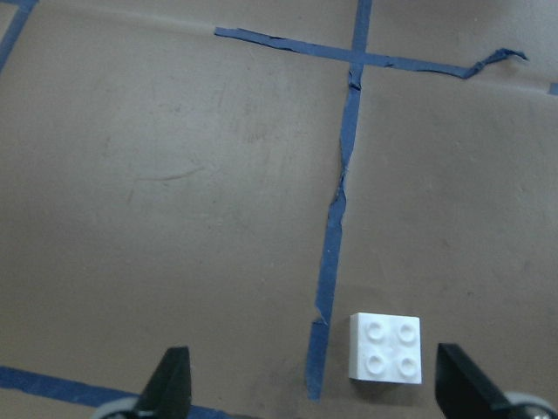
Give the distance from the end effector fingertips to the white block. around 5.7cm
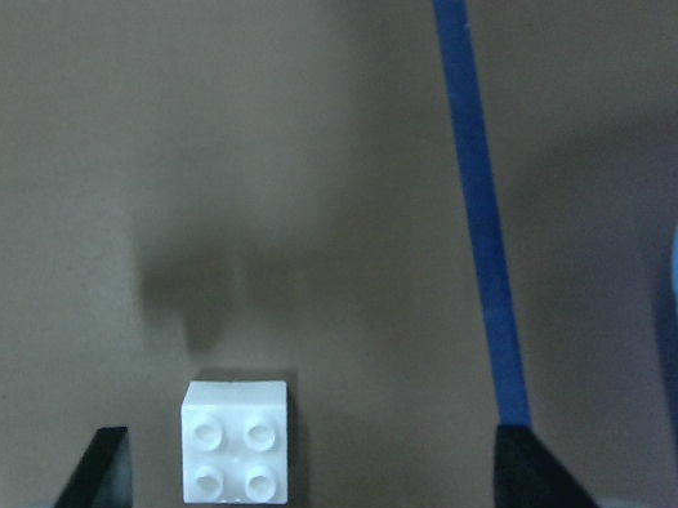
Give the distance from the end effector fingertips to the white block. around 2.6cm
